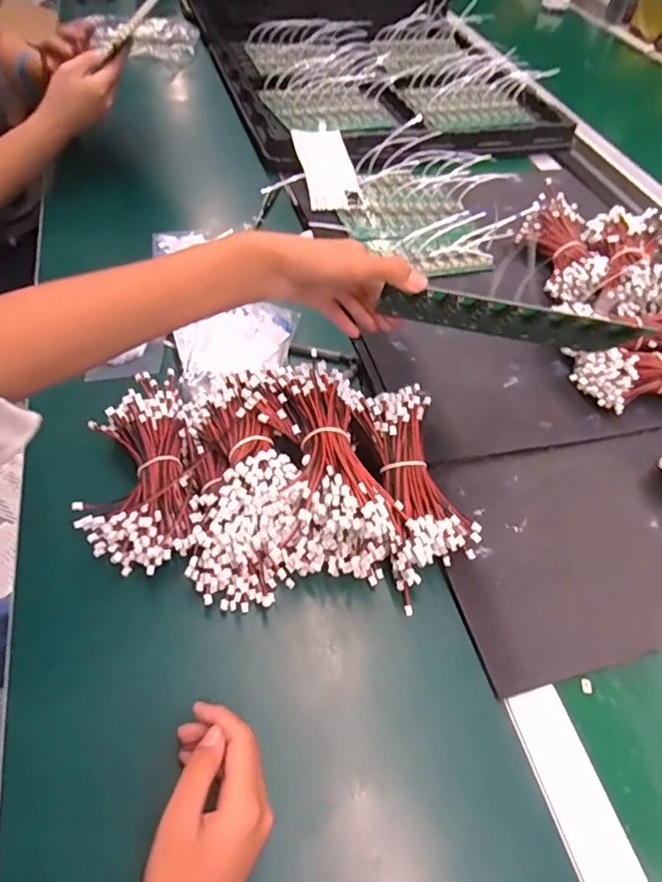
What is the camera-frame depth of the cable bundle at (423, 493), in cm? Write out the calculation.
Opposite edges: (381, 393), (448, 565)
True size across the line of sight ≈ 16.3 cm
Size in the image = √((448 - 381)² + (565 - 393)²) = 185 px
Focal length ≈ 530 px
Depth = focal length · true size / size in the image = 530 · 16.3 / 185 = 46.7 cm
